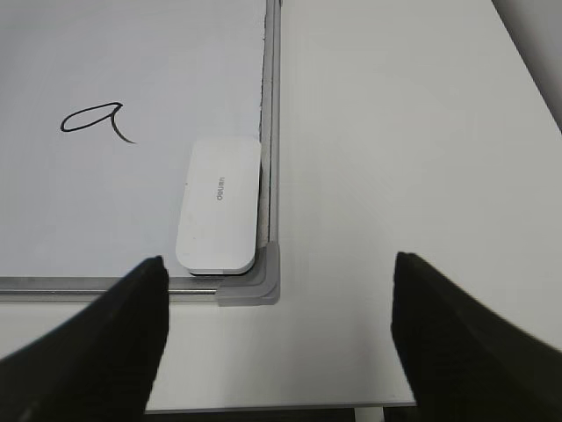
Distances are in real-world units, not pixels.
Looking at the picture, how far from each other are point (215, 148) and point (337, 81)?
16.8 cm

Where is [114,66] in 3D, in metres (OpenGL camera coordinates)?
(-0.187, 0.142, -0.481)

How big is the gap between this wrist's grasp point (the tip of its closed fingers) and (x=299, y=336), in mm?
205

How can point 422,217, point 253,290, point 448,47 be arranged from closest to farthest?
point 253,290, point 422,217, point 448,47

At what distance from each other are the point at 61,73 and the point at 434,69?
1.335 ft

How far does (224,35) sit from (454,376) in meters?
0.489

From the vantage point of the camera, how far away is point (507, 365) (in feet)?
0.231

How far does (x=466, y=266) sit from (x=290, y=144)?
0.618 feet

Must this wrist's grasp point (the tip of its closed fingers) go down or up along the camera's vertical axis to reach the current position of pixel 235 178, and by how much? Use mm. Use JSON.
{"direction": "up", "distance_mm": 40}

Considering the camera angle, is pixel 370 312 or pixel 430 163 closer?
pixel 370 312

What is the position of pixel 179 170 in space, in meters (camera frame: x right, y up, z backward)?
(-0.095, 0.022, -0.394)

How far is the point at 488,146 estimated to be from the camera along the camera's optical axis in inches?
16.06

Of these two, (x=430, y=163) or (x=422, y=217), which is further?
(x=430, y=163)

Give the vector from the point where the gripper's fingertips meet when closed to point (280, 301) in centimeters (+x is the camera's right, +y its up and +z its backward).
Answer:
(-0.1, -5.5, -20.5)

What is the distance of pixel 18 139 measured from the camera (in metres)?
0.421

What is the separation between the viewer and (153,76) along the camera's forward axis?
470 millimetres

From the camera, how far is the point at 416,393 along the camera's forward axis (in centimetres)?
10.5

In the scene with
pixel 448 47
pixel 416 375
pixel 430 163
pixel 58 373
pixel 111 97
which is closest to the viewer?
pixel 58 373

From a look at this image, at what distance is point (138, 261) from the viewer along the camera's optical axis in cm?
34.3

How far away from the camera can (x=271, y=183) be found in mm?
380

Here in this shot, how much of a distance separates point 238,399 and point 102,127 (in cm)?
28.6

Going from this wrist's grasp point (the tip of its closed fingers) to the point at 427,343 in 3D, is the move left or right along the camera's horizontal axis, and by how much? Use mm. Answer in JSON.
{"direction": "right", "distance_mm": 34}

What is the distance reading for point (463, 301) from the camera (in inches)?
3.65

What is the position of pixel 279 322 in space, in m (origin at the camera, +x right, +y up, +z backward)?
(-0.003, -0.093, -0.317)

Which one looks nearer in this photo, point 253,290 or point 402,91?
point 253,290

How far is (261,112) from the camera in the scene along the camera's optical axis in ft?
1.412

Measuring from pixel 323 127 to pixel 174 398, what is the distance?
26.9 centimetres
